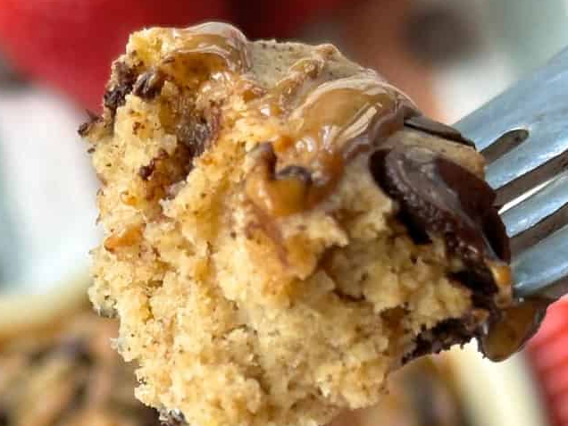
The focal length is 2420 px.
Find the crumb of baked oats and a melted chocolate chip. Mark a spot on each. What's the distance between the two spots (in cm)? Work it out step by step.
Crumb of baked oats: at (280, 232), depth: about 22.2 cm
Melted chocolate chip: at (442, 204), depth: about 21.9 cm
Gap across the image: about 1.5 cm
Depth gap = 22.2 - 21.9 = 0.3 cm
Distance = sqrt(gap across the image^2 + depth gap^2) = sqrt(1.5^2 + 0.3^2) = 1.5 cm
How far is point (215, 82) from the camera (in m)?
0.227
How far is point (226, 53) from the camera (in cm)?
22.7
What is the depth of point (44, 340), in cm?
32.4
